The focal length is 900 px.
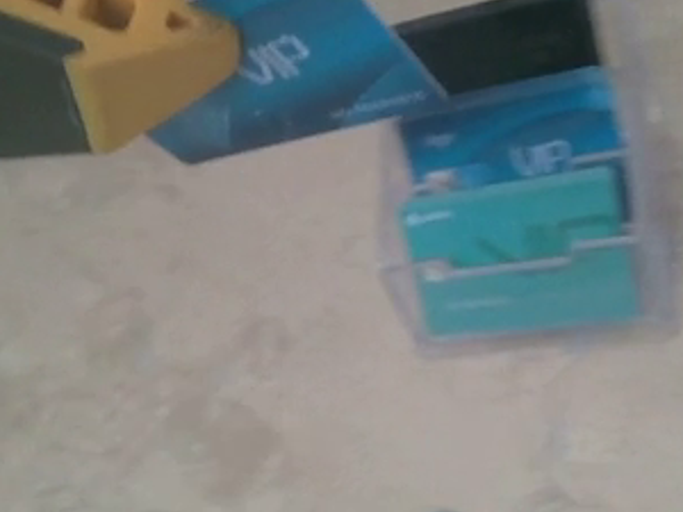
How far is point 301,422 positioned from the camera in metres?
0.392

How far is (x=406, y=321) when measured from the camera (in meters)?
0.388

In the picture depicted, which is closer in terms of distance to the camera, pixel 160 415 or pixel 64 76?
pixel 64 76

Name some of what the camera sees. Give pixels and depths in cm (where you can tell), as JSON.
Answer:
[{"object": "card holder", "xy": [522, 221], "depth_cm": 33.3}, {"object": "clear box", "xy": [431, 306]}, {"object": "blue card", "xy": [310, 53], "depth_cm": 20.5}]

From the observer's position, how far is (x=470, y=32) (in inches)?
13.89

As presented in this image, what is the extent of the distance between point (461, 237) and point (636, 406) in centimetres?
9.0

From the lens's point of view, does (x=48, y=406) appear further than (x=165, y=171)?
No

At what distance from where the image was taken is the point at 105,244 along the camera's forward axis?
52.1cm

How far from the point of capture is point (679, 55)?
382mm

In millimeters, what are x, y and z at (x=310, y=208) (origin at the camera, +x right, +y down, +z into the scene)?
(-15, -24, 453)

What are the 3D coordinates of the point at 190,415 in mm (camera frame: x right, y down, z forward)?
(-70, 74, 427)

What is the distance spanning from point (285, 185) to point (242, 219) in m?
0.029

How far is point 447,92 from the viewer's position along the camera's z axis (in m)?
0.365

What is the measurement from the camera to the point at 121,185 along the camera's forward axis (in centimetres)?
54.2

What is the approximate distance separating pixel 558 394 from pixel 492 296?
4.5cm

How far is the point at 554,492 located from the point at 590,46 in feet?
0.547

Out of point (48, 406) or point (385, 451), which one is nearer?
point (385, 451)

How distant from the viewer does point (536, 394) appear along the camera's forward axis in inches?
13.43
